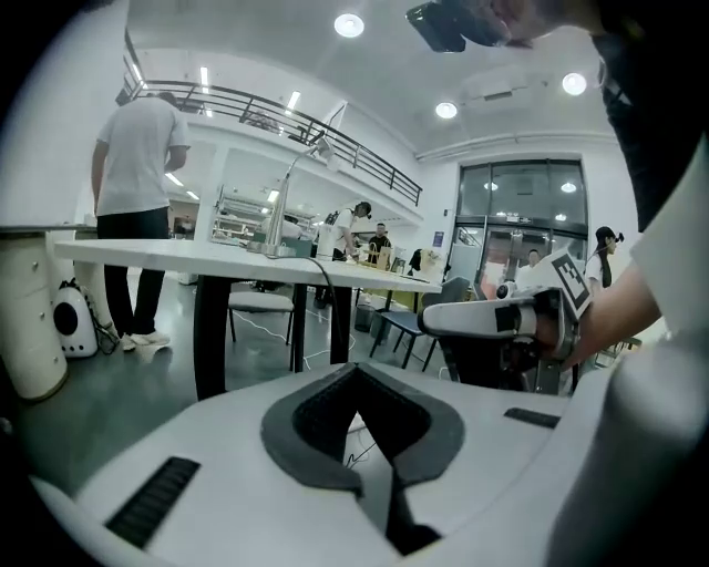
Prompt: Which of these two is further from the camera: the point at column 410, row 151, the lamp seen at column 278, row 209?
Response: The point at column 410, row 151.

Prompt: Which of the point at column 399, row 196 and the point at column 328, row 307 is at the front, depth-wise?
Response: The point at column 328, row 307.

Prompt: Can you tell how far the point at column 373, row 299 is from the camera? (Unit: meters)
Response: ~2.69 m.

Prompt: how far apart the point at column 373, row 299 and the lamp seen at column 278, row 209
(Unit: meters)
Response: ~2.36 m.

Prompt: Do you think the point at column 361, row 141 or the point at column 379, row 305 is closer to the camera?
Response: The point at column 379, row 305.

Prompt: Give me the direct distance from the point at column 496, row 263 to the point at column 379, row 305. (Unit: meters)
Response: ~3.36 m.

Prompt: please estimate depth for the point at column 496, row 263
(Unit: meters)
Response: ~3.42 m.

